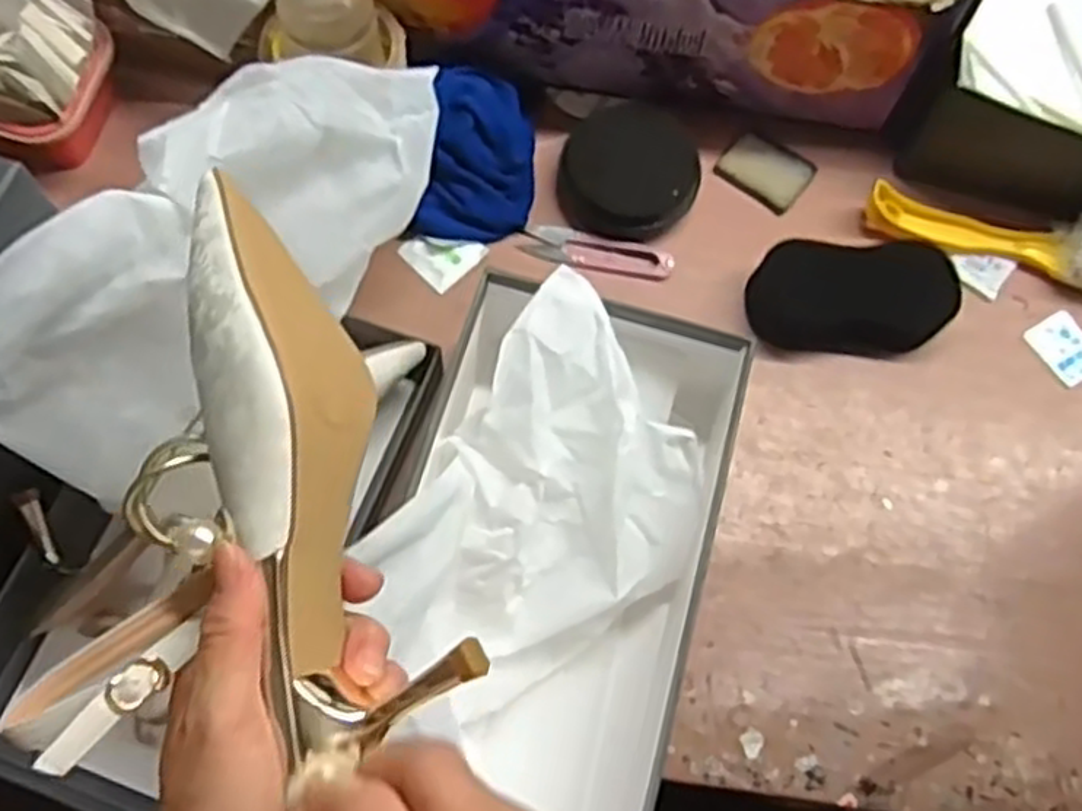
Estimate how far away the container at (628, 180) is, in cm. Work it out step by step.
Endpoints: (556, 173), (701, 173)
True size ≈ 9.8 cm
Size in the image = 701 − 556 = 145 px
Focal length ≈ 960 px
Depth = focal length × true size ÷ size in the image = 960 × 9.8 ÷ 145 = 64.9 cm
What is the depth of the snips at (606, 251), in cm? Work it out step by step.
Endpoints: (522, 235), (672, 268)
True size ≈ 10.3 cm
Size in the image = √((672 − 522)² + (268 − 235)²) = 154 px
Depth = focal length × true size ÷ size in the image = 960 × 10.3 ÷ 154 = 64.2 cm
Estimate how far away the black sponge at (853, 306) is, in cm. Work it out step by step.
Endpoints: (744, 296), (961, 301)
True size ≈ 14.1 cm
Size in the image = √((961 − 744)² + (301 − 296)²) = 217 px
Depth = focal length × true size ÷ size in the image = 960 × 14.1 ÷ 217 = 62.4 cm
